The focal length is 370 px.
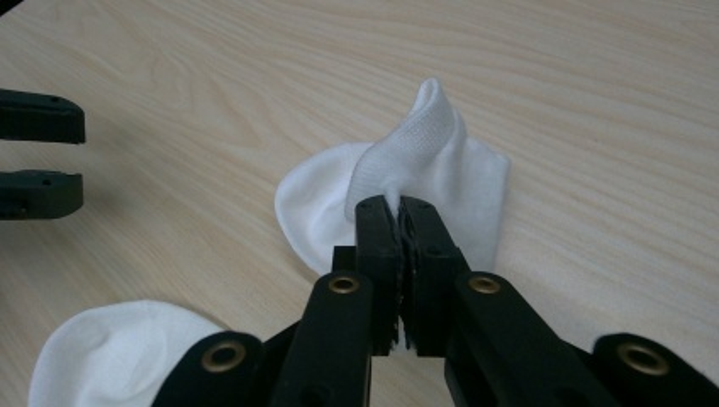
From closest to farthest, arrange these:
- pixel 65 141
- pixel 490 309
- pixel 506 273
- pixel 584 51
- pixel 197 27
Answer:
pixel 490 309, pixel 506 273, pixel 65 141, pixel 584 51, pixel 197 27

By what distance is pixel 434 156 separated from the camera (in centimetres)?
13.2

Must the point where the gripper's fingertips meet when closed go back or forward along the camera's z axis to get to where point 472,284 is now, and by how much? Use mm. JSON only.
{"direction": "back", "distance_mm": 41}

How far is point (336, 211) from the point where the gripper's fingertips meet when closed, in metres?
0.061

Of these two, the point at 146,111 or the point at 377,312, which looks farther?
the point at 146,111

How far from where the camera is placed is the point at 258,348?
0.057 meters

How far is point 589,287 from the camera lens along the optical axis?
0.494 feet

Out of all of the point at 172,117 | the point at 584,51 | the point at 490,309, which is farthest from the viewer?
the point at 172,117

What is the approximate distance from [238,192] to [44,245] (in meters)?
0.112

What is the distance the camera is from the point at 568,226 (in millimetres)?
163

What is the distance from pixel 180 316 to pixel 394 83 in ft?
0.540

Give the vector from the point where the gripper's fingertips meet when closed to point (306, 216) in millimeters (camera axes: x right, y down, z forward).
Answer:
(-34, 0, 61)

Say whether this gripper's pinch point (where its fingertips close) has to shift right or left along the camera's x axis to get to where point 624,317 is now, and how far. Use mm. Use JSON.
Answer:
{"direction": "right", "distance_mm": 96}

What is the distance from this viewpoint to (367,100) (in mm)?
212

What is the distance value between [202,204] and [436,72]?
5.96 inches

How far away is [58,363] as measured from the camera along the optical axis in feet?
0.503

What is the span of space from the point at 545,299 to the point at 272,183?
0.140 m

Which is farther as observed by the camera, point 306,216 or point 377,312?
point 306,216

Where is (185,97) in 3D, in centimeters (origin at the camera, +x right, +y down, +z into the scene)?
(-11.2, -6.8, 23.7)

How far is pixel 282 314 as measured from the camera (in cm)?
16.4

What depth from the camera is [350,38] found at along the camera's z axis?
23.8cm

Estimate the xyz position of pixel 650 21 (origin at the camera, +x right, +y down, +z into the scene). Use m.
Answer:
(0.166, -0.104, 0.209)

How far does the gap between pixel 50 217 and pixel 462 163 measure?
176 mm

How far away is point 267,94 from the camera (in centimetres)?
22.7

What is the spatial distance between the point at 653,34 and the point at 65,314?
0.344 meters

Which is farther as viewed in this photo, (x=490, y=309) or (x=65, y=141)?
(x=65, y=141)

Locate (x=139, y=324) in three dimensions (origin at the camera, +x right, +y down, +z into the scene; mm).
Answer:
(-98, 54, 163)
